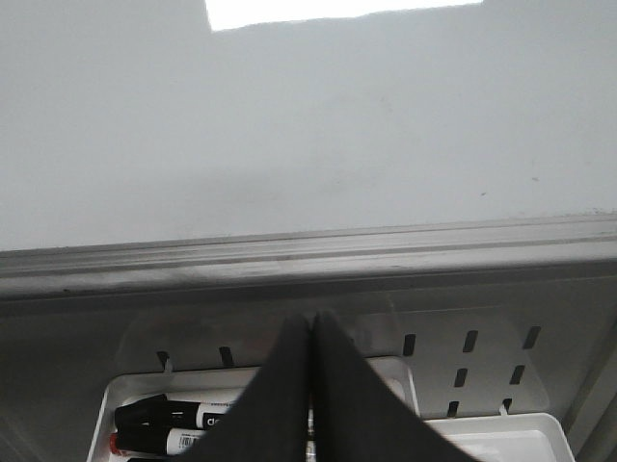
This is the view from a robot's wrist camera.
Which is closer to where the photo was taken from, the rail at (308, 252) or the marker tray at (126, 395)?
rail

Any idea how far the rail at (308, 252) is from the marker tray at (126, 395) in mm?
209

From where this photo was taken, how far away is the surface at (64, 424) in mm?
359

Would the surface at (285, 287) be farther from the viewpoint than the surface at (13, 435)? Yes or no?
No.

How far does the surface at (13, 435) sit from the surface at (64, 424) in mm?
41

